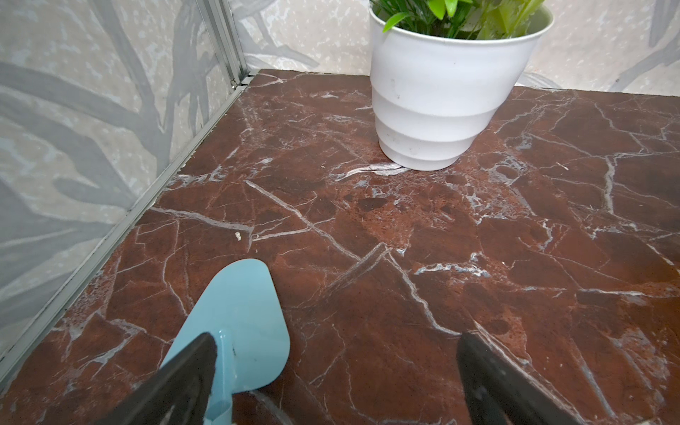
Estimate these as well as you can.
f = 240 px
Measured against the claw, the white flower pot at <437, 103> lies right.
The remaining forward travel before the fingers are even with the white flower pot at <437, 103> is 5.0 inches.
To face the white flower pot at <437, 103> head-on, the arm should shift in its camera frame up.
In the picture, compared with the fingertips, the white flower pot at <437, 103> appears higher.
